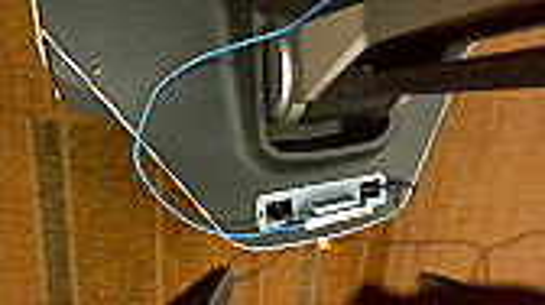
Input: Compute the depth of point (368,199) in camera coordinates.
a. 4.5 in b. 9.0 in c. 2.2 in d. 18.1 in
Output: d. 18.1 in
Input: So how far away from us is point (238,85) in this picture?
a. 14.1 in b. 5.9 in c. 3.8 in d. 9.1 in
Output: a. 14.1 in
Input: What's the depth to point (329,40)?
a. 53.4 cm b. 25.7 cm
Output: b. 25.7 cm
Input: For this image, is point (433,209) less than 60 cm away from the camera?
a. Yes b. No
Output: b. No
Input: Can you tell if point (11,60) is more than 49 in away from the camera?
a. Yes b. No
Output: b. No
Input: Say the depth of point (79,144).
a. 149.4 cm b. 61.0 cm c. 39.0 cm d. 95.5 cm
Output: b. 61.0 cm
